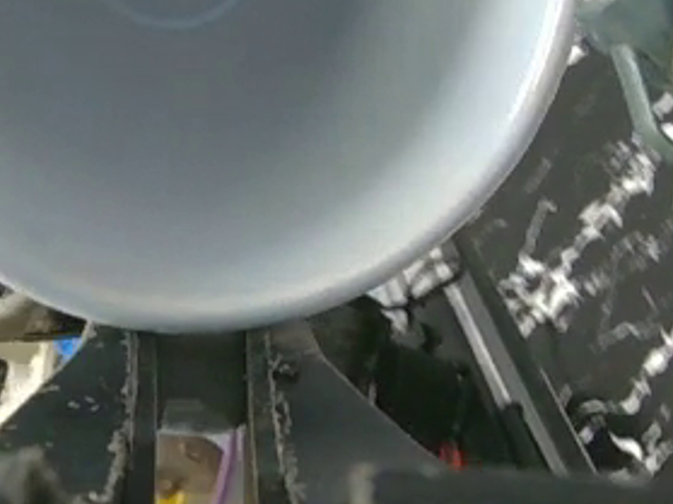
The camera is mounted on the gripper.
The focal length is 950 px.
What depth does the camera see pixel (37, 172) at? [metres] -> 0.120 m.
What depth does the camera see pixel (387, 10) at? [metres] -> 0.128 m.
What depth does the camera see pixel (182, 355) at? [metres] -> 0.122 m.
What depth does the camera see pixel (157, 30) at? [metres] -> 0.145 m.
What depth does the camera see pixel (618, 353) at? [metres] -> 0.543 m.
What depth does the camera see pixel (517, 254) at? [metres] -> 0.651 m.
